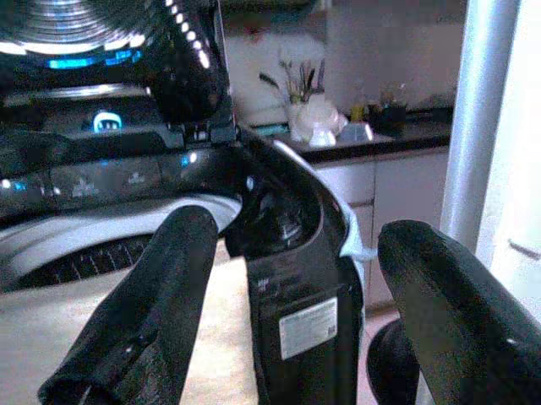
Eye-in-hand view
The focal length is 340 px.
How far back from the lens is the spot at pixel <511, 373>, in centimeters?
5.5 cm
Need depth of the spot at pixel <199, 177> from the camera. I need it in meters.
0.617 m
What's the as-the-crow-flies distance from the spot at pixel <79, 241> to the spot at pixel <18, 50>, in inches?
13.0 in
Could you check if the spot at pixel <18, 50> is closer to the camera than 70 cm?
Yes
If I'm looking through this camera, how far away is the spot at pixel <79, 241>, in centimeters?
63.3 cm
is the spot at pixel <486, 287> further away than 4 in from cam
No
